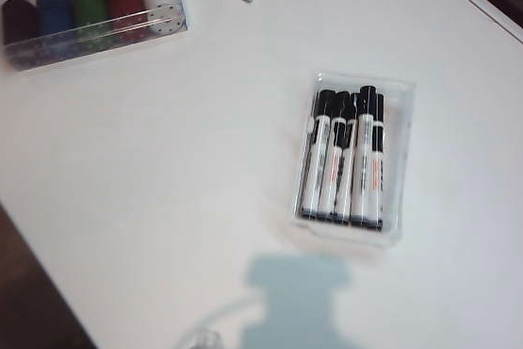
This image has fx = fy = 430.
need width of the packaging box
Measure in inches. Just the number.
4.1
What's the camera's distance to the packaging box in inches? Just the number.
16.9
